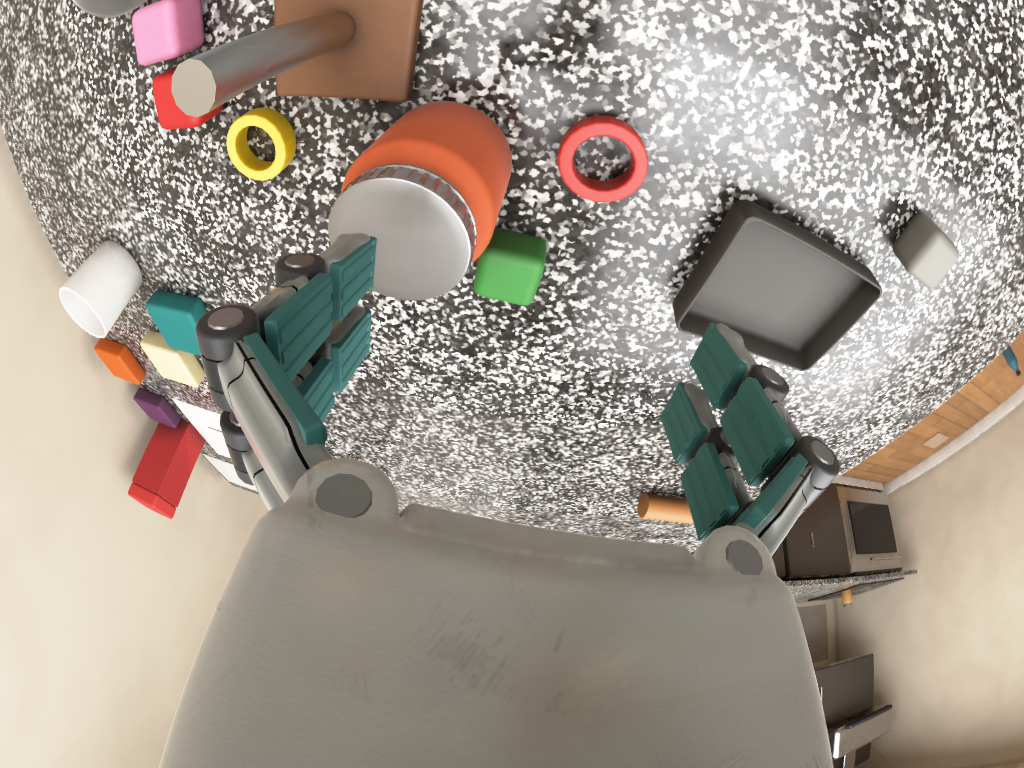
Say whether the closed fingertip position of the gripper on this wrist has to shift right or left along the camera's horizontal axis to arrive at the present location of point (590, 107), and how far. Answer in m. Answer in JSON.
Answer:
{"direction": "right", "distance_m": 0.041}

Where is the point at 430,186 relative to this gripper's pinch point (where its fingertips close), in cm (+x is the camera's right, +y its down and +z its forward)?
(-4.5, -7.0, 2.1)

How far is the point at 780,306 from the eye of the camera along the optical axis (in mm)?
312

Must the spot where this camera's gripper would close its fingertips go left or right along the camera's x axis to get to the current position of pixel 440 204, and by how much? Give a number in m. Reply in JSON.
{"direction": "left", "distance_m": 0.040}

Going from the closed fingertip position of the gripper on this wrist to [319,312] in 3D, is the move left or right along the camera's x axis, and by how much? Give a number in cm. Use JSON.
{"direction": "left", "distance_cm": 5.9}

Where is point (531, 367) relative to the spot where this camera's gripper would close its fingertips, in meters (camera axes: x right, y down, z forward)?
(0.012, 0.001, 0.286)

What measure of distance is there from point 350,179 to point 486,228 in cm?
7.8

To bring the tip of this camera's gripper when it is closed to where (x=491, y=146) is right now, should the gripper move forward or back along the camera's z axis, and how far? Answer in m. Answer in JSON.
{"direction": "forward", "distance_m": 0.063}

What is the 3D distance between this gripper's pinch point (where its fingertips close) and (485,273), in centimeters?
16.0

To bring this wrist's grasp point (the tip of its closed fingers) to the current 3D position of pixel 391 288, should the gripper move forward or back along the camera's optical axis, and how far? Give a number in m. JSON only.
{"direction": "forward", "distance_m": 0.069}

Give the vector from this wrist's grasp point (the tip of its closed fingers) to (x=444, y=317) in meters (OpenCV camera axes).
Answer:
(-0.073, -0.045, 0.241)

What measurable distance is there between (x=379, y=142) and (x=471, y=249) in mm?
76

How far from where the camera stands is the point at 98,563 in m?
0.53

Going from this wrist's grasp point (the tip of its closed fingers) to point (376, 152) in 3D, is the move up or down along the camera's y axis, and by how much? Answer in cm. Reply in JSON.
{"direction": "up", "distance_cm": 9.7}

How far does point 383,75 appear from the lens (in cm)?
19.9

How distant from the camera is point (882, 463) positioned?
233.7cm

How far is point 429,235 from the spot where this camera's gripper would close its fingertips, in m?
0.08

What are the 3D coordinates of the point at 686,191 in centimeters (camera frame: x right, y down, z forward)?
(12.2, -13.5, 25.2)

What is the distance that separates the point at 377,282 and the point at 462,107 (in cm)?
12.1

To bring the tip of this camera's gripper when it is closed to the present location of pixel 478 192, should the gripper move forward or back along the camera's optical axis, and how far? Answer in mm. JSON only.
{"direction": "forward", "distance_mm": 44}
